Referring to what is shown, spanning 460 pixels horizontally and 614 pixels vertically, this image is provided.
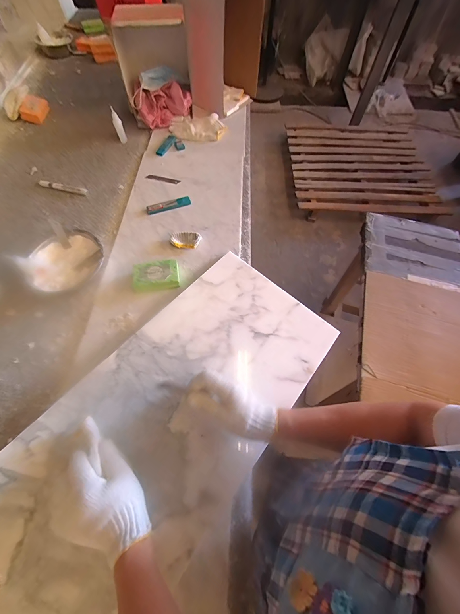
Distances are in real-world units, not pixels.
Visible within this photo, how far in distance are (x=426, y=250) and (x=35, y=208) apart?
112.3 centimetres

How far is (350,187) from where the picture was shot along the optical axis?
70.44 inches

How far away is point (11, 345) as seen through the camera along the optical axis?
52.7cm

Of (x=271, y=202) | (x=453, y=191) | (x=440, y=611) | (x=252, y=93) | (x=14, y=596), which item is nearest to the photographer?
(x=440, y=611)

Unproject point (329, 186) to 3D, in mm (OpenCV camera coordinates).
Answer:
(659, -792, 1772)

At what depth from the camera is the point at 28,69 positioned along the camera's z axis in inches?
40.24

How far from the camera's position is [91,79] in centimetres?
104.3

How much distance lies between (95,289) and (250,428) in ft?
1.416

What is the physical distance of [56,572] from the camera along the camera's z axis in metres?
0.339

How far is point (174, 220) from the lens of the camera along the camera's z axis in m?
0.676

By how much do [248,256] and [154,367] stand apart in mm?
335

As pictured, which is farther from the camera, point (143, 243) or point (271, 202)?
point (271, 202)

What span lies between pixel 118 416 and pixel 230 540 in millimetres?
247

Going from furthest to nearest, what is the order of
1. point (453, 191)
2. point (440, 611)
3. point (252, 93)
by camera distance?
point (453, 191)
point (252, 93)
point (440, 611)

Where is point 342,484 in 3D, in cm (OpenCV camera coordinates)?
(10.4, 16.4, 24.7)

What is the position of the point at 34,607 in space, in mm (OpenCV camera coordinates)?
(-234, 360, 322)

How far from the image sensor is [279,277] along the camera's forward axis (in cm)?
158.0

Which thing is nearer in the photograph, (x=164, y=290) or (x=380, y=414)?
(x=380, y=414)

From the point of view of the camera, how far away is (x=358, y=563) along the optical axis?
184 mm

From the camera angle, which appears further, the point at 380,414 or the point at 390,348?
the point at 390,348

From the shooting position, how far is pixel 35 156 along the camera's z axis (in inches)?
30.73

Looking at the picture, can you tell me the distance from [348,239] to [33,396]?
5.726 ft

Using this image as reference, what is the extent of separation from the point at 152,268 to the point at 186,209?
0.223 metres
